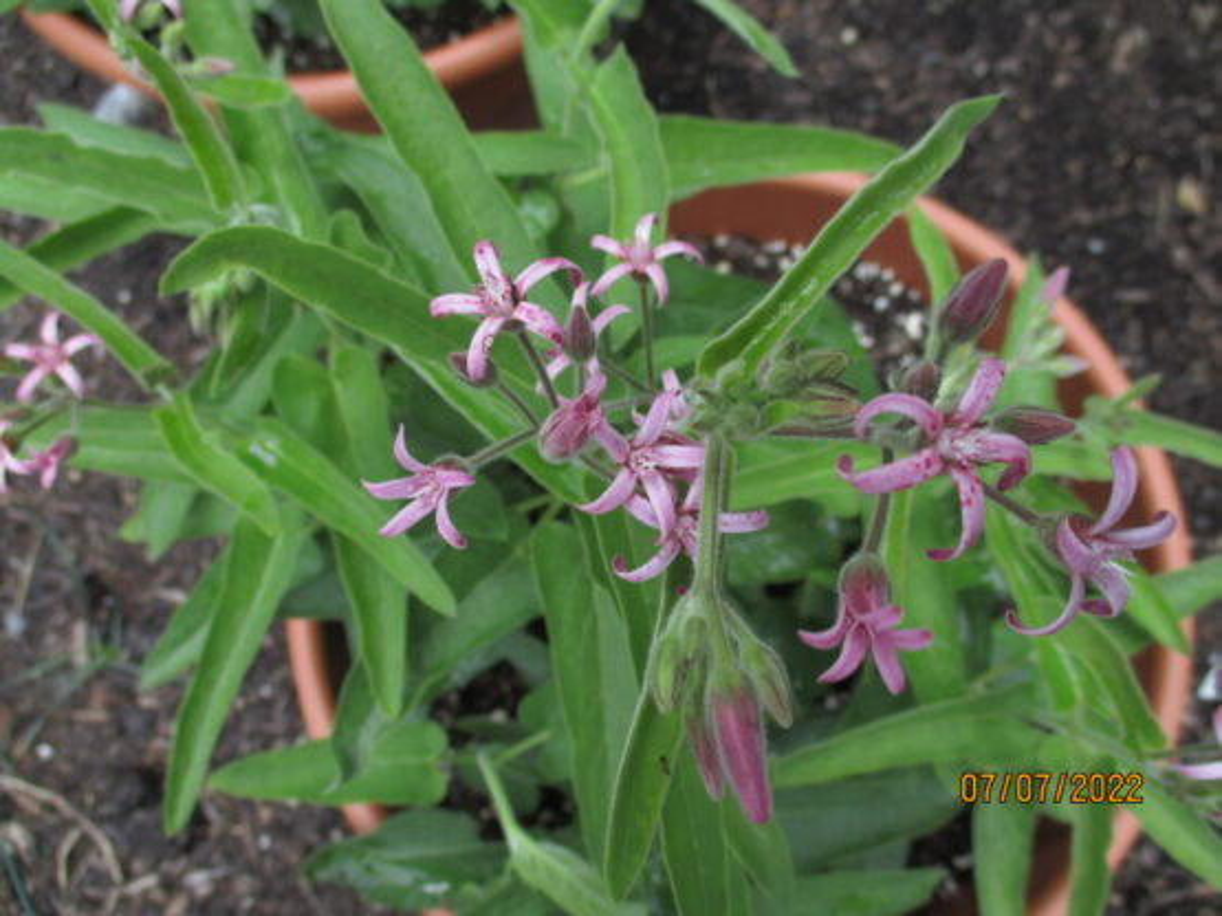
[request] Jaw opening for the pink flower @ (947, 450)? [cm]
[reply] 3.5 centimetres
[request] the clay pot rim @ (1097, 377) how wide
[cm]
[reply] 28.0 centimetres
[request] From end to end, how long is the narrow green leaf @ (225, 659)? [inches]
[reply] 3.1 inches
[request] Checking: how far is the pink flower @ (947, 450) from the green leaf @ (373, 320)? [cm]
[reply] 13.0 centimetres
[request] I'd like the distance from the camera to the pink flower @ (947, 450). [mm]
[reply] 383 millimetres
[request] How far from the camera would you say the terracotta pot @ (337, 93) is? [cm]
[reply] 71.8 centimetres
